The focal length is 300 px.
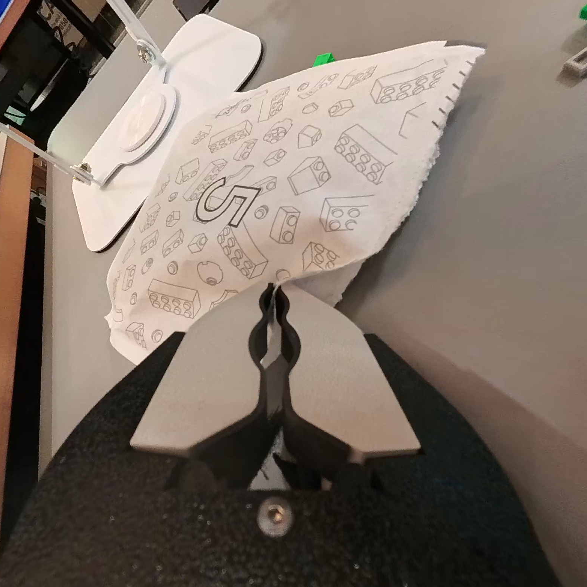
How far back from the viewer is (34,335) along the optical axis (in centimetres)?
28.3

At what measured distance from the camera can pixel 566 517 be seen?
0.087m

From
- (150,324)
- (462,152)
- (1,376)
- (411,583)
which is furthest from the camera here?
(1,376)

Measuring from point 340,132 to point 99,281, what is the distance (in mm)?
223

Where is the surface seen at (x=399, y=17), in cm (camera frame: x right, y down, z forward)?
(5.8, -15.3, 18.0)

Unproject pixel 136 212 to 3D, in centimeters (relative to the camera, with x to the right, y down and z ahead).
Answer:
(-13.5, -6.9, 25.1)

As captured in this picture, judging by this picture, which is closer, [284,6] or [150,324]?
[150,324]

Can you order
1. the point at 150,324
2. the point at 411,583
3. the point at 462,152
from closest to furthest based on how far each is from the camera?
the point at 411,583
the point at 462,152
the point at 150,324

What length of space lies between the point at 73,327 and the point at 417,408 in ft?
0.905

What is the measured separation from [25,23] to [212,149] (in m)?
1.585

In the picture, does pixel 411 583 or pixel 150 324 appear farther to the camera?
pixel 150 324

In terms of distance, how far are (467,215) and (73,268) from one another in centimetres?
32.1

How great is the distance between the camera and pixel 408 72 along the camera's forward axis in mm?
140

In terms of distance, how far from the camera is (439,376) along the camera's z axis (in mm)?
112

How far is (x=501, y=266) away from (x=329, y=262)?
0.202ft

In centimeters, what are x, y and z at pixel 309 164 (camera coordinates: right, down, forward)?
(0.6, -5.9, 14.3)

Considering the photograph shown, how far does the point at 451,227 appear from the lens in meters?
0.129

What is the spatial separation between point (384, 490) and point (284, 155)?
0.144 metres

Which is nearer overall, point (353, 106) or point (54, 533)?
point (54, 533)

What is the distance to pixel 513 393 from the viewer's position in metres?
0.101

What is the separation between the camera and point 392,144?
0.132 meters

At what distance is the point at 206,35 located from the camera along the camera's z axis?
0.934ft

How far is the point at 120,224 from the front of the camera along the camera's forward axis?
0.254 meters
